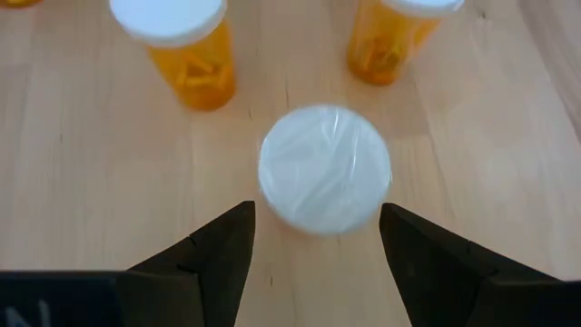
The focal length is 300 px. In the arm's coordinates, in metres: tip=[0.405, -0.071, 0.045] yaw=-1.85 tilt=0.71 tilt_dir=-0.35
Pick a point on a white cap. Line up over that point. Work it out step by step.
White cap: at (324, 170)
Spot straight below the gripper: (320, 217)
Error right in the picture ≈ 0.000 m
Error up in the picture ≈ 0.014 m
Picture right, in the arm's axes = (cos(yaw), sin(yaw)) = (cos(-1.85), sin(-1.85)) = (-0.276, -0.961)
Picture up, in the arm's axes = (-sin(yaw), cos(yaw)) = (0.961, -0.276)
Move = error right × picture right + error up × picture up = 0.000 × (-0.276, -0.961) + 0.014 × (0.961, -0.276) = (0.013, -0.004) m
Goal = tip + move = (0.405, -0.071) + (0.013, -0.004) = (0.418, -0.075) m
Distance to move = √(0.013² + (-0.004)²) = 0.014 m
Lined up already (within 0.02 m)? 0.014 < 0.02, so yes
